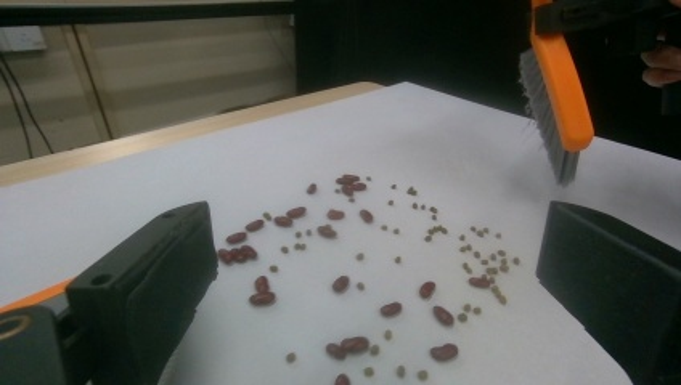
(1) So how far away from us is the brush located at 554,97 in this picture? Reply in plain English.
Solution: That's 27.7 cm.
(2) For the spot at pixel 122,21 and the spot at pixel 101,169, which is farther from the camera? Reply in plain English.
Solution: I think the spot at pixel 122,21.
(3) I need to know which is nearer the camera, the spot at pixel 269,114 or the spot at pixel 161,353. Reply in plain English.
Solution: Going with the spot at pixel 161,353.
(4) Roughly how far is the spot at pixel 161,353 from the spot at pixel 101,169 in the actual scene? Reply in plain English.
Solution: It comes to 35.9 cm.
